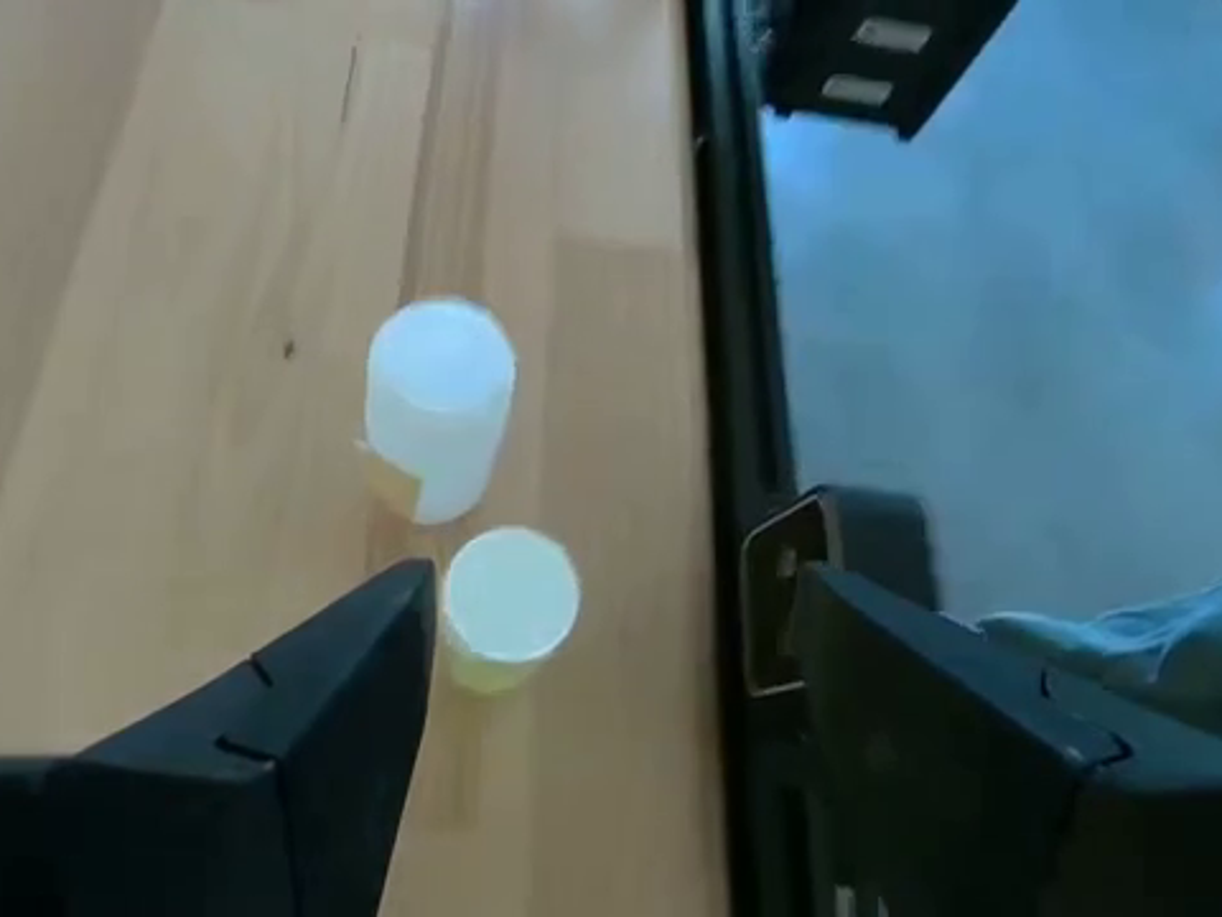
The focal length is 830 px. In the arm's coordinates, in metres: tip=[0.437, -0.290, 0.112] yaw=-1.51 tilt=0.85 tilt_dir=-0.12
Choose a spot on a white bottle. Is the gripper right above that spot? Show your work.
White bottle: at (439, 352)
Spot straight below the gripper: (492, 745)
Offset right in the picture ≈ -0.023 m
Offset up in the picture ≈ 0.070 m
Picture right, in the arm's axes = (cos(yaw), sin(yaw)) = (cos(-1.51), sin(-1.51)) = (0.061, -0.998)
Picture up, in the arm's axes = (-sin(yaw), cos(yaw)) = (0.998, 0.061)
Move = offset right * picture right + offset up * picture up = -0.023 * (0.061, -0.998) + 0.070 * (0.998, 0.061) = (0.068, 0.027) m
New position = tip + move = (0.437, -0.290) + (0.068, 0.027) = (0.505, -0.263) m
Length of the move = sqrt(0.068^2 + 0.027^2) = 0.073 m
Lined up (within 0.02 m)? 0.073 >= 0.02, so no
